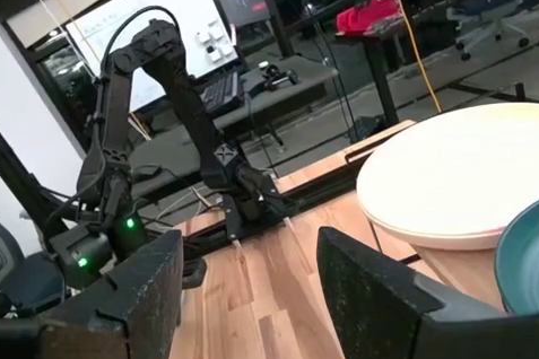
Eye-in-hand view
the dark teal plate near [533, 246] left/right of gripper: Right
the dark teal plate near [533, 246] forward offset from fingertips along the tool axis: 9.9 cm
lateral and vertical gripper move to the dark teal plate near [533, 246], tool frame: Right: 18.4 cm, down: 6.1 cm
